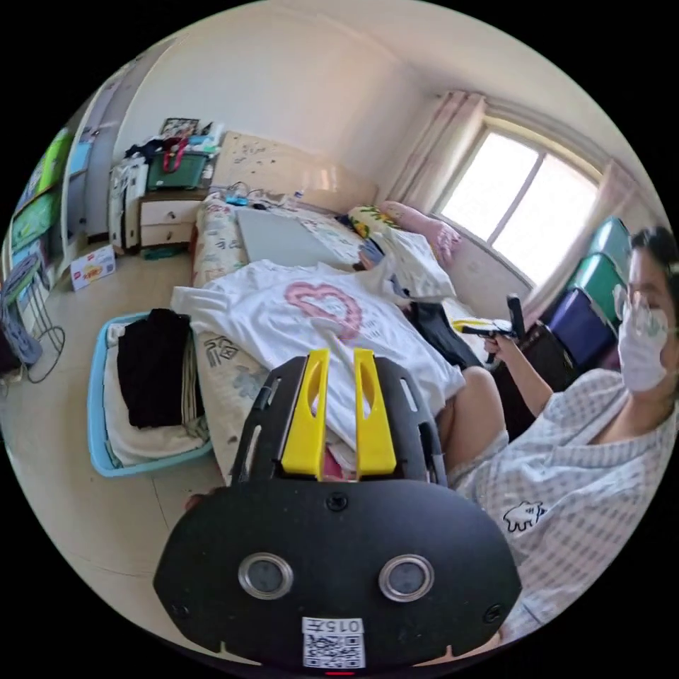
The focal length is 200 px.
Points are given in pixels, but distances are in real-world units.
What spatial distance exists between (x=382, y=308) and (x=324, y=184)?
220.0 centimetres

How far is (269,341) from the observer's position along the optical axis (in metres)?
0.421

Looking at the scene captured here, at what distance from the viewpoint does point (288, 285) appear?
0.608 metres

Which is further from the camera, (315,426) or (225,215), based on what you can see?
(225,215)

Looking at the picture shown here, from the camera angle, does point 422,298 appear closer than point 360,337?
No

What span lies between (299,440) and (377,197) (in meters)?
3.182

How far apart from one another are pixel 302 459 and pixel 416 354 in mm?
596

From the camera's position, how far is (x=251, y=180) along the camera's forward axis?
1.464 meters

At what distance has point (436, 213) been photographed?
2.006m

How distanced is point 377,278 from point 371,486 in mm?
898

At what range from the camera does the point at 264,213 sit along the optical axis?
1230mm

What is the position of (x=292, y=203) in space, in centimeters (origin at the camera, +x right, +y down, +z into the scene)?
(-48.7, -139.8, 161.0)

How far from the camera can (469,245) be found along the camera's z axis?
5.470 feet

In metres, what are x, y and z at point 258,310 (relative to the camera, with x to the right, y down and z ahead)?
(-0.213, -0.091, 0.475)

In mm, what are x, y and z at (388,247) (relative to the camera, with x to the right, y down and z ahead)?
(222, -474, 867)

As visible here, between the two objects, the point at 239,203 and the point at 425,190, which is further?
the point at 425,190

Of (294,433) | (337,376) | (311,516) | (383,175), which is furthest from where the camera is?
(383,175)

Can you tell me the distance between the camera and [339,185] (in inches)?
80.19

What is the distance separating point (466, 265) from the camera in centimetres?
173.6

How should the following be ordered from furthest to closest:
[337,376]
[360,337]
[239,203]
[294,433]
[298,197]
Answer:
[298,197] → [239,203] → [360,337] → [337,376] → [294,433]

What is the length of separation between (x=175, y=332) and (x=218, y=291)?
25.1 centimetres

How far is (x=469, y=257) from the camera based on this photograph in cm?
169.3

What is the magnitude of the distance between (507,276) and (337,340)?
78.42 inches
